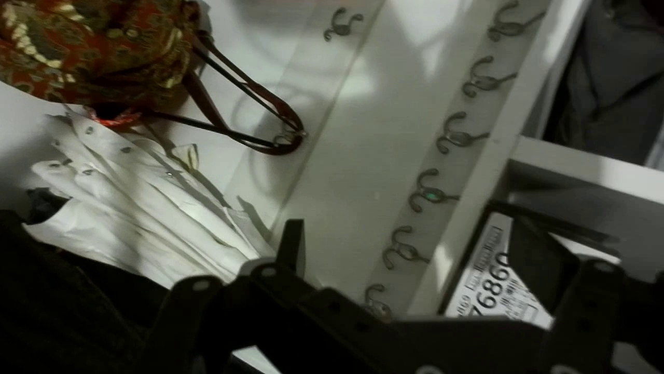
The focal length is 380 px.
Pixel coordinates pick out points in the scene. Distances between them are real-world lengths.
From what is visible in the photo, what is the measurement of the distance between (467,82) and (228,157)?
474 millimetres

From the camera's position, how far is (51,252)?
72.6 cm

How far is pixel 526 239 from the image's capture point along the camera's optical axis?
0.484ft

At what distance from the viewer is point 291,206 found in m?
0.69

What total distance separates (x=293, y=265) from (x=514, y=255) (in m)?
0.09

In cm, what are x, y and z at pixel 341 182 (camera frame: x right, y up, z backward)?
(1.2, 1.2, -66.4)

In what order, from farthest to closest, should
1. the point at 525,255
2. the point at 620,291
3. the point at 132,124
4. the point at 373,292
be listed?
the point at 132,124 → the point at 373,292 → the point at 525,255 → the point at 620,291

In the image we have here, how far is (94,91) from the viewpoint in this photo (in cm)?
68.4

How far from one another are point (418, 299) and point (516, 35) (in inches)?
20.96

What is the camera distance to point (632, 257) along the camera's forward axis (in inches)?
14.33

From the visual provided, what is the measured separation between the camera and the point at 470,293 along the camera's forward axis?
0.799 feet

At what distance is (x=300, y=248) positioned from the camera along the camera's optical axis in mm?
139

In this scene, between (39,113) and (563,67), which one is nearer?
(563,67)

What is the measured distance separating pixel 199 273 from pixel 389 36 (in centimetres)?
52.9

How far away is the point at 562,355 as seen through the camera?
0.244ft

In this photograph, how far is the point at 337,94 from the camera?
0.71 metres

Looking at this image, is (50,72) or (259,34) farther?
(259,34)

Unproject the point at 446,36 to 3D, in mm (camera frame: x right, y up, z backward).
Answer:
(194, 266, -660)

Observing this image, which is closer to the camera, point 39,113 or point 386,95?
point 386,95

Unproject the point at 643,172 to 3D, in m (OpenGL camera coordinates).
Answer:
(0.182, 0.010, -0.225)

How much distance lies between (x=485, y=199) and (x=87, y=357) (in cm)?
65.2

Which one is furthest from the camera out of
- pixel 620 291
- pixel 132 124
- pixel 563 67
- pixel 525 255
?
pixel 132 124

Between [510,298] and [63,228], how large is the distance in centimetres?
80.1
